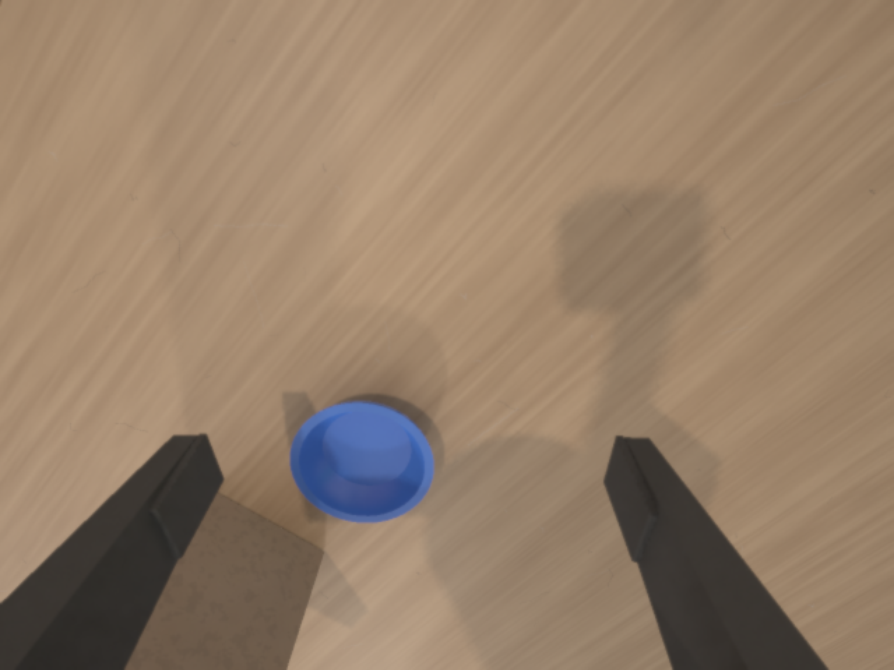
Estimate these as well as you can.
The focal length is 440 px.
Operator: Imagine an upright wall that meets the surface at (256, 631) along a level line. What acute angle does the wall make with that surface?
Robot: Approx. 0 degrees.
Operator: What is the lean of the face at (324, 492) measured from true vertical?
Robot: Approx. 26 degrees.
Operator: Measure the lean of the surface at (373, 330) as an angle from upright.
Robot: Approx. 90 degrees.
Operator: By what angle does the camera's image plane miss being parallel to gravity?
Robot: Approx. 70 degrees.
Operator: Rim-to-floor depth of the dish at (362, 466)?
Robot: Approx. 0.4 inches.
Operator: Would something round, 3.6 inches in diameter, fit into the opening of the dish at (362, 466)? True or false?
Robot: False.
